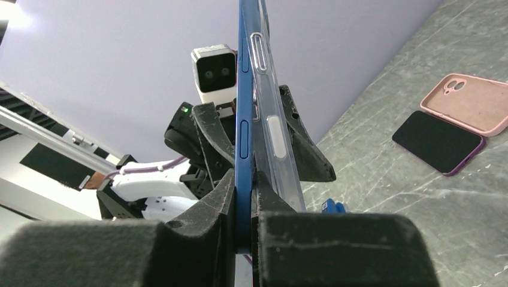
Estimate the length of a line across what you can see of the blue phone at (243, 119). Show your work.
Physical size: about 10.5 cm
Edges: (243, 253), (244, 28)
Size in the image = sqrt((244 - 243)^2 + (253 - 28)^2) = 225 px
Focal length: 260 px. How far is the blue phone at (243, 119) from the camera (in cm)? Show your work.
Depth = focal length * physical size / size in the image = 260 * 10.5 / 225 = 12.1 cm
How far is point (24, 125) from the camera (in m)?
0.73
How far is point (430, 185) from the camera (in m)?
0.38
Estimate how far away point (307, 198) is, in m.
0.64
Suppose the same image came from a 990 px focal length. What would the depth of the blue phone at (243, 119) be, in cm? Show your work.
Depth = focal length * physical size / size in the image = 990 * 10.5 / 225 = 46.2 cm
